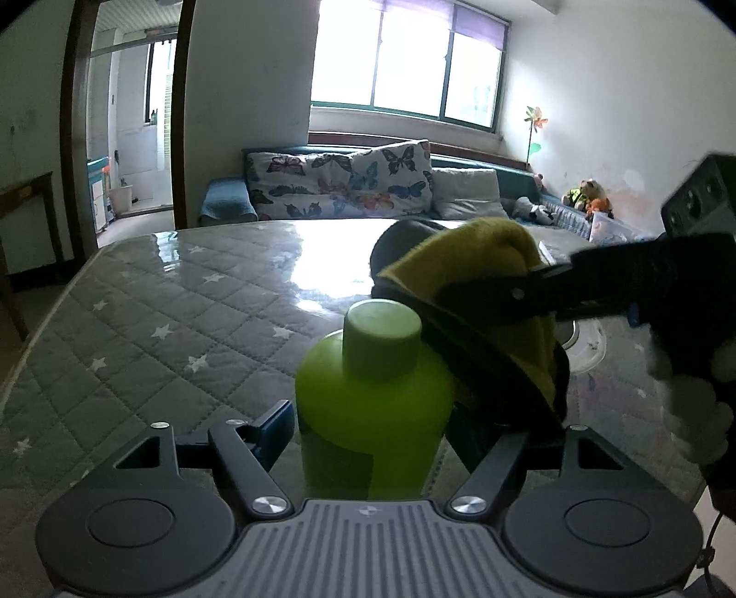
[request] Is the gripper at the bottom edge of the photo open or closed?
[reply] It is open.
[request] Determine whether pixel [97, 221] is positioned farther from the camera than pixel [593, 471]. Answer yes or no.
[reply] yes
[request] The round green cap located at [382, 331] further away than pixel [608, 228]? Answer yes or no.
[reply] no
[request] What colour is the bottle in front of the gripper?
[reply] Bright green.
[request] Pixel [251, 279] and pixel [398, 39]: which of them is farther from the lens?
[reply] pixel [398, 39]
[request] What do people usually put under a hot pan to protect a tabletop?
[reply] A trivet or heatproof mat.
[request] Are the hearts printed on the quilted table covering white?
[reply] The shapes printed on the table covering are stars, not hearts.
